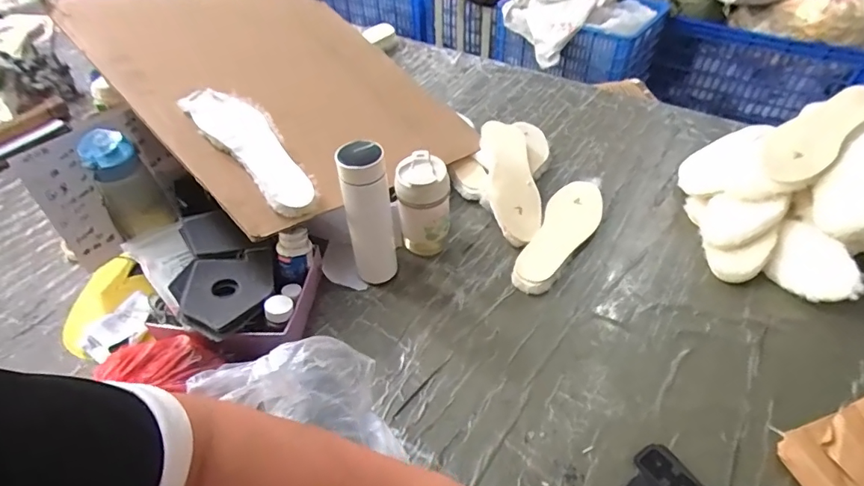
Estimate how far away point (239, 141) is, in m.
0.68
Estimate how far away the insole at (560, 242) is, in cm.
80.2
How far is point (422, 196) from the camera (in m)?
0.73
